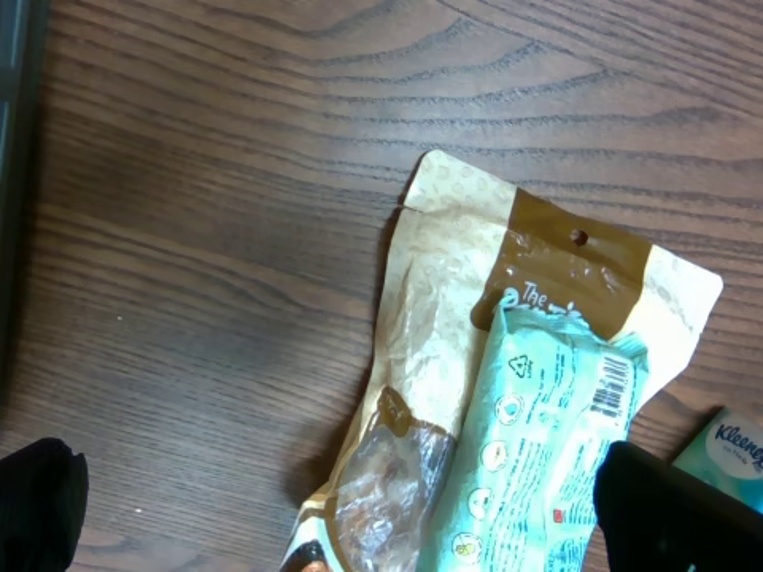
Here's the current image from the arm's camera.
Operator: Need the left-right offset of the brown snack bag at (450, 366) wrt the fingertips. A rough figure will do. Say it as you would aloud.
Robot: Five centimetres right.
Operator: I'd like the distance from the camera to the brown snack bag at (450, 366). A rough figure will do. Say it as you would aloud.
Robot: Twenty-one centimetres.
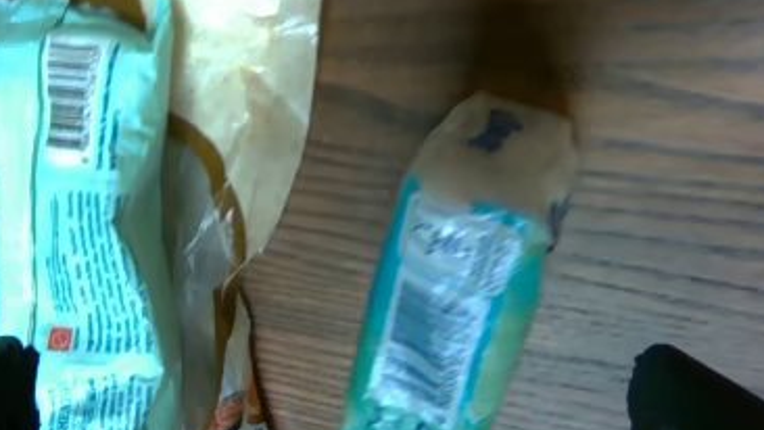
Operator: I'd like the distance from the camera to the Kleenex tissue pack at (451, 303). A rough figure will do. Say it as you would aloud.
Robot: Eleven centimetres.
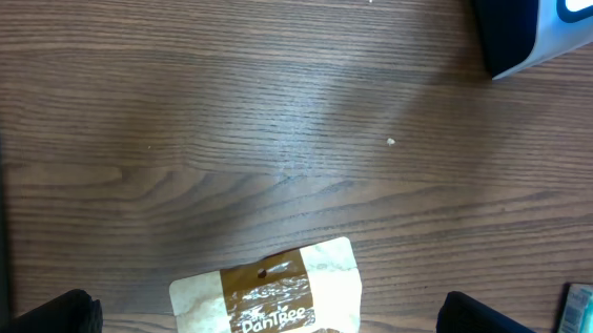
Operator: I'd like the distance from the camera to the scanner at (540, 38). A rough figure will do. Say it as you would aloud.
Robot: Twenty-two centimetres.
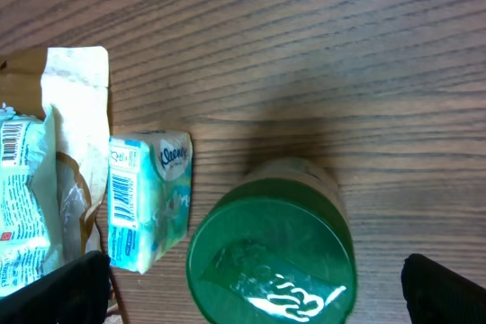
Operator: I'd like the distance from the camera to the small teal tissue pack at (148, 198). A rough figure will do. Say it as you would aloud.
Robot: Fifteen centimetres.
